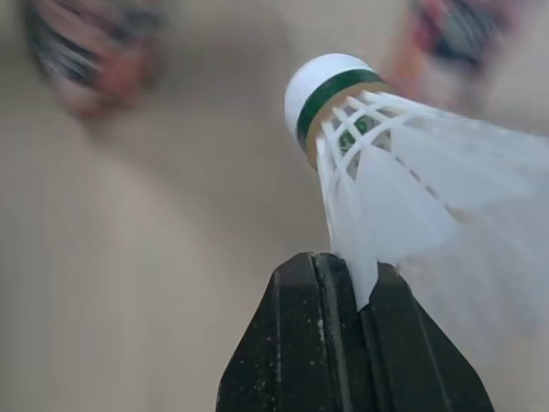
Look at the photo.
(1) the camera and the spot at <128, 245> more than 40 centimetres apart? Yes or no?
Solution: No.
(2) How far back from the lens is the spot at <383, 111>? Round it. Say it as you would aloud.
Solution: Ten centimetres.
(3) Check which of the spot at <358, 110> and the spot at <158, 230> is farther from the camera.
Solution: The spot at <158, 230>.
(4) How far away from the viewer does the spot at <365, 300> sit? Round it. Say it as you would aloud.
Solution: Seven centimetres.
(5) What distance separates the spot at <118, 333> from the camera? Round it. Say it as you would aloud.
Solution: Twenty-one centimetres.
(6) Can you tell if the spot at <300, 297> is more than 4 centimetres away from the camera? Yes or no?
Solution: Yes.
(7) If you measured straight from the spot at <158, 230> to the spot at <118, 333> with a ruler, what would you get? Round it. Say it as you would aloud.
Solution: Six centimetres.
(8) Any idea how far the spot at <383, 111> is from the spot at <365, 300>? Round it. Say it as you would aloud.
Solution: Five centimetres.
